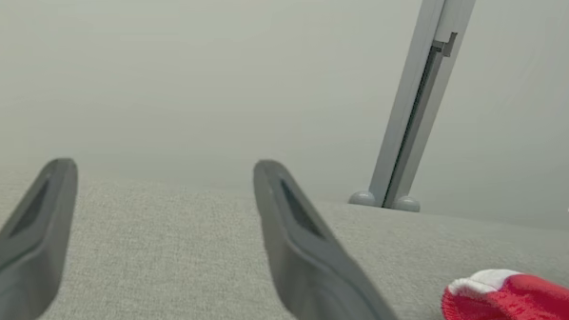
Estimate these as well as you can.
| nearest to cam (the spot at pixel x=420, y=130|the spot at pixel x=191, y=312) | the spot at pixel x=191, y=312 |
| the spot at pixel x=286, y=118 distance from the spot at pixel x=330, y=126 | 2.7 inches |
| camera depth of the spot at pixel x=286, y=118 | 29.3 inches |
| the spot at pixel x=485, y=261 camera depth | 16.8 inches |
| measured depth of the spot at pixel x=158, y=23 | 26.0 inches |
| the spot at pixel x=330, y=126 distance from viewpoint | 29.7 inches |
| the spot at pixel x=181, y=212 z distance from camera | 16.1 inches |
